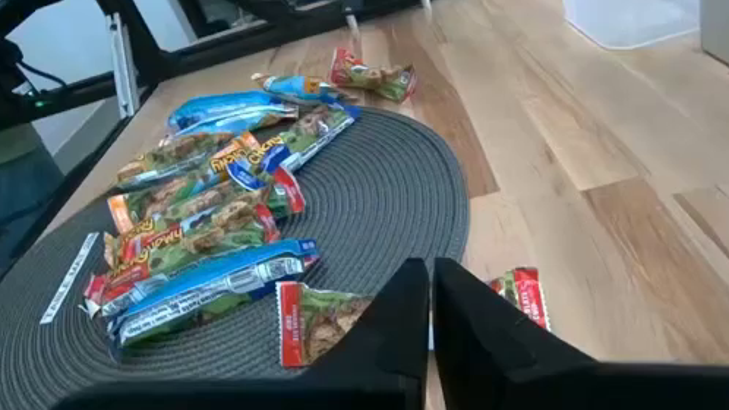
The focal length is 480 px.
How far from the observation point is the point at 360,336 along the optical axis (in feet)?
0.225

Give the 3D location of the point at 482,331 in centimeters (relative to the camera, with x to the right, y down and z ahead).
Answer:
(1.7, 1.9, 6.9)

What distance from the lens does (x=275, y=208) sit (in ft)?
1.101

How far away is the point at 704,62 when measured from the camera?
1.147 feet

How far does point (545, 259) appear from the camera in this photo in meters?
0.253

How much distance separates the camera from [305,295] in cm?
24.7

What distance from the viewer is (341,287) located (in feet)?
0.911

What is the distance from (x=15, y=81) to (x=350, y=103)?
2.022 ft

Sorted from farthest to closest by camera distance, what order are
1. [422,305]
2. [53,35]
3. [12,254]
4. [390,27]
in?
[53,35] > [390,27] > [12,254] > [422,305]

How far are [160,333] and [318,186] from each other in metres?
0.152

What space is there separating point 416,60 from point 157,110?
0.350m

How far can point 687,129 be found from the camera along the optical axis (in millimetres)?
299

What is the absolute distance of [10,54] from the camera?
74.3 cm

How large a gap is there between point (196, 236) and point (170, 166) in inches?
6.59

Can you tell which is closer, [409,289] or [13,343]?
[409,289]

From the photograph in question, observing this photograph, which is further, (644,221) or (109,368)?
(109,368)

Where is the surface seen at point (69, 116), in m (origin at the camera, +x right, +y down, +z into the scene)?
(-0.452, -0.136, 0.737)

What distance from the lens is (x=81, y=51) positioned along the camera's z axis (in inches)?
130.24

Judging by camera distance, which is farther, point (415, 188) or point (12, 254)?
point (12, 254)

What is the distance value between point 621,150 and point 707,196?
6.4cm

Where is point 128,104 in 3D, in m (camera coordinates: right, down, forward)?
(-0.321, -0.137, 0.652)

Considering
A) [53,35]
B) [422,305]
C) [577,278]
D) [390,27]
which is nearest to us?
[422,305]

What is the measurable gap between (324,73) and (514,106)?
0.839 ft
